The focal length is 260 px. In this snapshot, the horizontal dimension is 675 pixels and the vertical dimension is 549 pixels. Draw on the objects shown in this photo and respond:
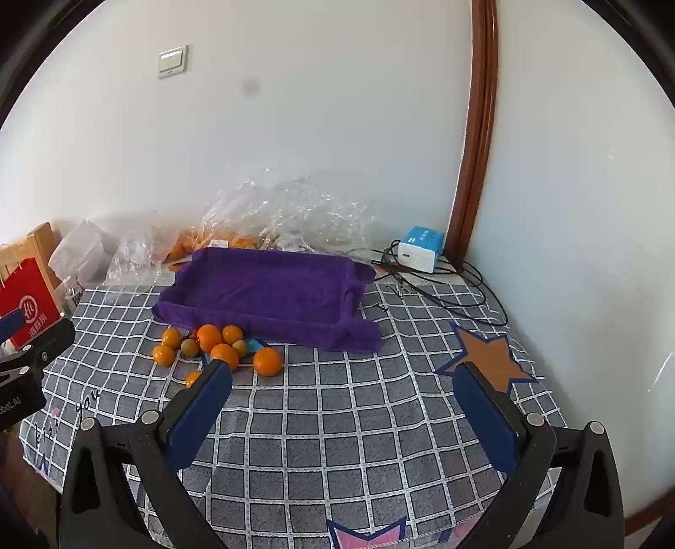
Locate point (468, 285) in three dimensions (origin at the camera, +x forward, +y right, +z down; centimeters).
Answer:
(55.4, 29.0, -0.4)

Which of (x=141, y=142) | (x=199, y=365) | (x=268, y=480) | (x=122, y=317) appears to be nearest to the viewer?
(x=268, y=480)

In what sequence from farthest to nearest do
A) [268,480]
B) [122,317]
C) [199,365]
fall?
[122,317] → [199,365] → [268,480]

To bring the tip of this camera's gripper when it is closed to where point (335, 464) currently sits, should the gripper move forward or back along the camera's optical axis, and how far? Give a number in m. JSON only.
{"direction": "forward", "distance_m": 0.104}

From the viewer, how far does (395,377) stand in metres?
0.33

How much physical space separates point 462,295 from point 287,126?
55.6 centimetres

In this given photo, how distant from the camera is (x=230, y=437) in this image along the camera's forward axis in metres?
0.24

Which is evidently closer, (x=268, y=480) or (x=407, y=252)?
(x=268, y=480)

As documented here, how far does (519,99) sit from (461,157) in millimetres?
253

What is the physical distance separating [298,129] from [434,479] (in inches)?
27.51

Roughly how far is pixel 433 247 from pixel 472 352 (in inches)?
10.60

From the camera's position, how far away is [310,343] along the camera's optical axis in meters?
0.37

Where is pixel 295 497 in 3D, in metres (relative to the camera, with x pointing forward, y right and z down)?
(0.198, -0.048, 0.214)

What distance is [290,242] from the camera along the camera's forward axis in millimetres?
566

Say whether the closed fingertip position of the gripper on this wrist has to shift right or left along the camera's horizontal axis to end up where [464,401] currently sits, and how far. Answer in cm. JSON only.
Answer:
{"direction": "right", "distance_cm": 4.9}

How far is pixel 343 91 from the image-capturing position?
49.0 centimetres

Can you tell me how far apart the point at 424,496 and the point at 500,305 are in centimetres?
48.1

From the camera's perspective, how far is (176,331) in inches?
13.28

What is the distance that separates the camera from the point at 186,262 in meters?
0.55

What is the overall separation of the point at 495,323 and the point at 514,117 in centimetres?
48.0

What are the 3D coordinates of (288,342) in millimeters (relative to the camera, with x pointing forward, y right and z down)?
(377, -80, 82)

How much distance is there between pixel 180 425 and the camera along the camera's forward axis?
6.0cm

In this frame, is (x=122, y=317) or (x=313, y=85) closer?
(x=122, y=317)

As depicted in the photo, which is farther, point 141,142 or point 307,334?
point 141,142

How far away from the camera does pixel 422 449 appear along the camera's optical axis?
9.63 inches

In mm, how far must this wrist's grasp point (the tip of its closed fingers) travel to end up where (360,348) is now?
249

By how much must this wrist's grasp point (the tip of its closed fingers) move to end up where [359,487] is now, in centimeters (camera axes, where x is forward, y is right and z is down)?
(8.4, 1.6, 17.3)
